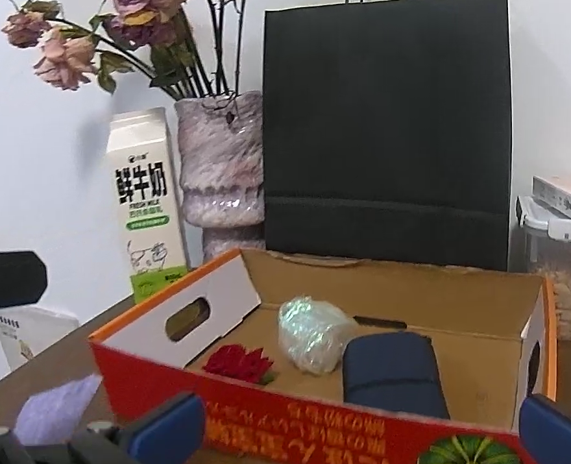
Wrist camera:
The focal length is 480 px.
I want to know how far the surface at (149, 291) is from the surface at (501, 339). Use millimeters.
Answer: 395
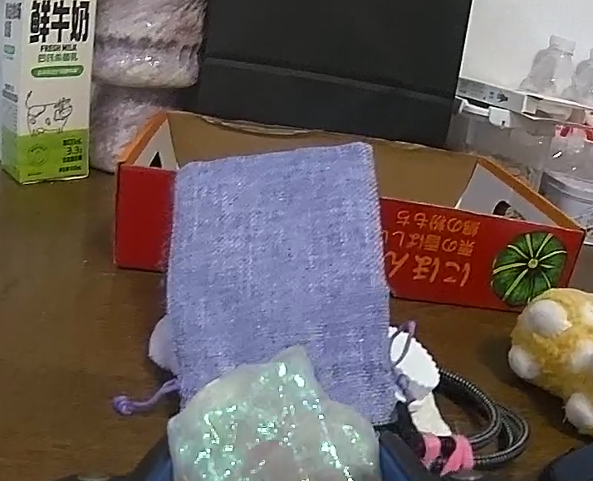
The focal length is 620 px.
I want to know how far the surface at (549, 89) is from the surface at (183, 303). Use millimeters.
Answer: 616
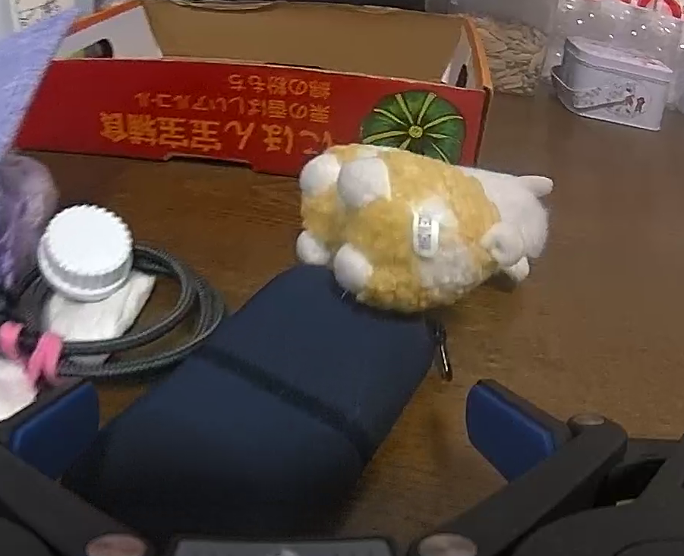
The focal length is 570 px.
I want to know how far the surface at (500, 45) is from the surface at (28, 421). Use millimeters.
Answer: 499
